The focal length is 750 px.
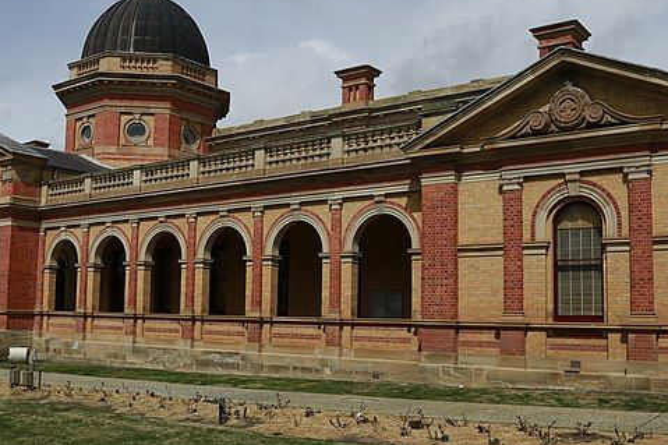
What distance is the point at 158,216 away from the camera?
26309 millimetres

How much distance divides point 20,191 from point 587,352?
72.3ft

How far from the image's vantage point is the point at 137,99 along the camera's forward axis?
34.3m

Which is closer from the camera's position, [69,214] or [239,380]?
[239,380]

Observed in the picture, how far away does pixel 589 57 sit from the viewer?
57.8 ft

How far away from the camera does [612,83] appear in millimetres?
17692

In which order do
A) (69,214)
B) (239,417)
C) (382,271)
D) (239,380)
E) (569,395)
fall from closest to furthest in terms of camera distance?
(239,417) < (569,395) < (239,380) < (382,271) < (69,214)

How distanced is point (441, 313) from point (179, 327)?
9954mm

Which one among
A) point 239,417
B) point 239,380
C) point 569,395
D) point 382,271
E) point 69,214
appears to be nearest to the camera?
point 239,417

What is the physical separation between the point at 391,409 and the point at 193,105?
24.2 m

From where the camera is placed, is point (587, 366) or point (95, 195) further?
point (95, 195)

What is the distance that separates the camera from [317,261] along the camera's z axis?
85.4 ft

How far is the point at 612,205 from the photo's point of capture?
17.7 m

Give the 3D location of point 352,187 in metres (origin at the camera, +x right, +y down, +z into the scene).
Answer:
(0.50, -1.00, 21.80)

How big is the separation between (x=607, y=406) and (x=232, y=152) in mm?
14487

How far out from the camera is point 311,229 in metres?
25.7

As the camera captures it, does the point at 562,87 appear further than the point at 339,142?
No

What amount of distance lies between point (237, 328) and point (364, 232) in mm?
5083

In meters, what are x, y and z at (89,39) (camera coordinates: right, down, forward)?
(-12.05, -9.01, 36.47)

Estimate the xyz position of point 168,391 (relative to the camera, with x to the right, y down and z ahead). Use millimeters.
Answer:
(-3898, 3960, 17293)

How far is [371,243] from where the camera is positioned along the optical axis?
2463cm

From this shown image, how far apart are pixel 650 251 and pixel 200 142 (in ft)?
76.0

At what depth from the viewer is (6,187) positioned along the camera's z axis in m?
29.1
